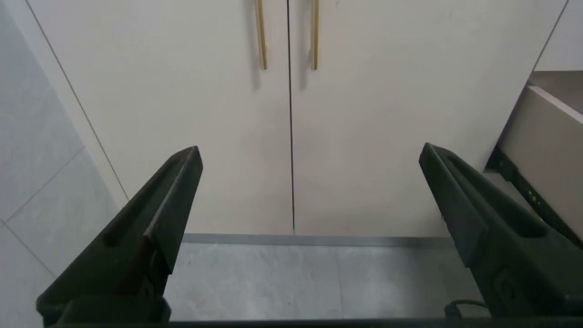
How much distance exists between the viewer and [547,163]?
451 mm

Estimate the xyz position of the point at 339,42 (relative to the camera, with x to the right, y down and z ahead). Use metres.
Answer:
(0.073, -0.184, 0.444)

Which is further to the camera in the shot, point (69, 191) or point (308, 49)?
point (69, 191)

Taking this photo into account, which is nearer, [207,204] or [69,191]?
[69,191]

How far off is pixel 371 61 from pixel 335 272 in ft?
1.789

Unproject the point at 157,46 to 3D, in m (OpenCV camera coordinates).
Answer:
(-0.203, -0.182, 0.457)

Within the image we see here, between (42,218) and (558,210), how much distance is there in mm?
813

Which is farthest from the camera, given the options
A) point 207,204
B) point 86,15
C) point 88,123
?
point 207,204

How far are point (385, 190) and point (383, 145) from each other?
0.393 feet

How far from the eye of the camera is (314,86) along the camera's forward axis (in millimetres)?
491

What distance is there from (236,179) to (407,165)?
34.5 cm

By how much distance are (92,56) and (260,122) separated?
0.282 meters

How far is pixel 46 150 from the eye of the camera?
499 millimetres

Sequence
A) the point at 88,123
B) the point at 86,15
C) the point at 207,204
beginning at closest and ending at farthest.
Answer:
the point at 86,15
the point at 88,123
the point at 207,204

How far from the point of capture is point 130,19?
43.2 cm

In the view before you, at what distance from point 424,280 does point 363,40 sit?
0.617 meters

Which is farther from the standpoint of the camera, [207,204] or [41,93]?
[207,204]

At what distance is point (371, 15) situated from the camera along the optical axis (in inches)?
16.54

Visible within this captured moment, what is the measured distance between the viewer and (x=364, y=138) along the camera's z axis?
21.71 inches

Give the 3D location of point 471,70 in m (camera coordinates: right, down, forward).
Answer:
(0.282, -0.149, 0.463)

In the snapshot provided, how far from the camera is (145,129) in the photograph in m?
0.552

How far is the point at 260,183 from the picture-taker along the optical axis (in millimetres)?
631

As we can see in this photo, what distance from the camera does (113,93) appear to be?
50.7 centimetres
